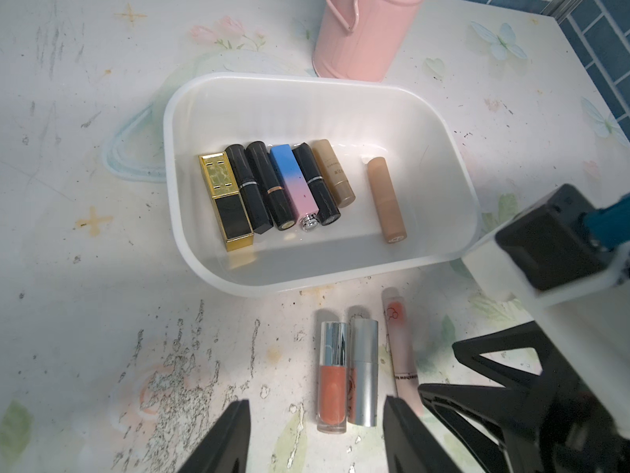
The tan lipstick at column 385, row 200 is located 22 cm from the end effector's fingertips.
